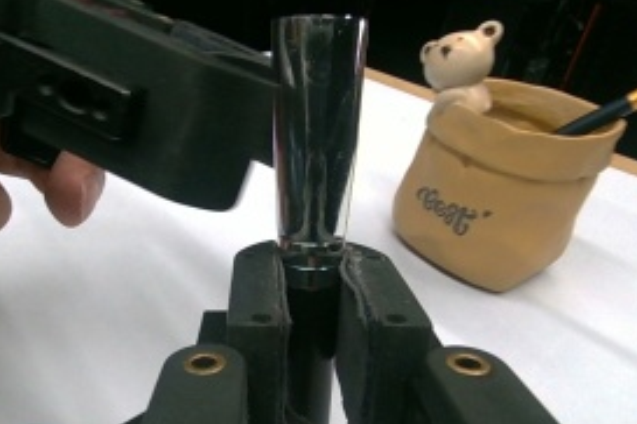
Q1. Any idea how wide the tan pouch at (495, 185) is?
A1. About 0.074 m

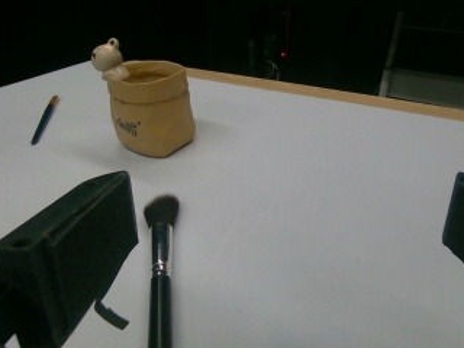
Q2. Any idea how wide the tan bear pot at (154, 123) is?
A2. About 0.074 m

